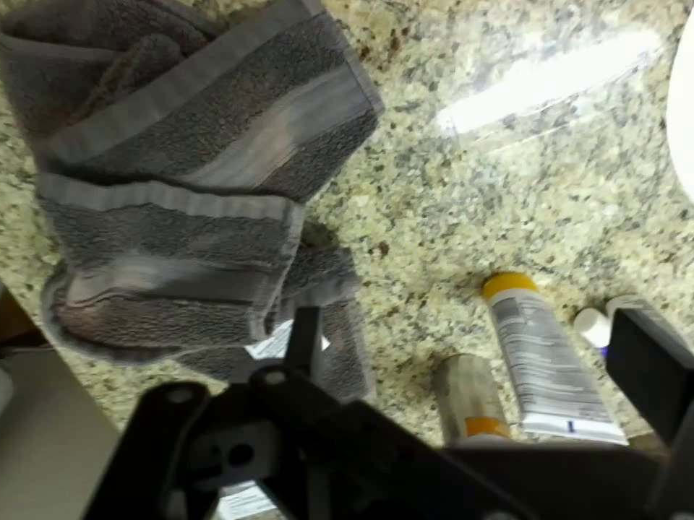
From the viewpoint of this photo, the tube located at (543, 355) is 342 millimeters away.
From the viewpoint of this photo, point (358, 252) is 426 millimeters away.
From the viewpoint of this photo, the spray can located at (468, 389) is 423 millimeters away.
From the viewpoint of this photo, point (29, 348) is 1505 millimeters away.
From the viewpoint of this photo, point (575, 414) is 299 millimeters away.
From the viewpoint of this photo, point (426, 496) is 74 millimeters away.
